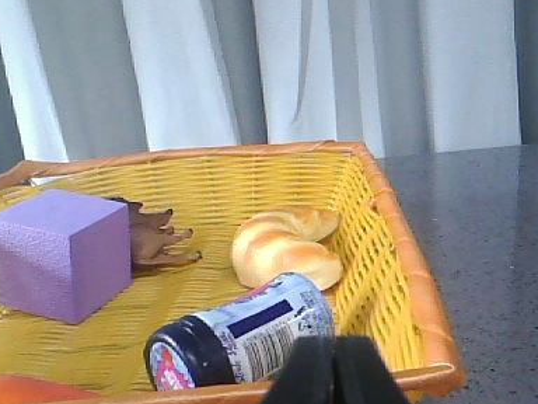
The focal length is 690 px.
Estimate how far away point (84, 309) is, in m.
0.432
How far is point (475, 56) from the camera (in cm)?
73.0
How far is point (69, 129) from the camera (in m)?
0.739
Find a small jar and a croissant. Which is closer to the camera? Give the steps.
Small jar: pixel (234, 342), depth ~ 30.8 cm
Croissant: pixel (275, 241), depth ~ 43.3 cm
Compare the depths: 30.8 < 43.3
Closer: small jar
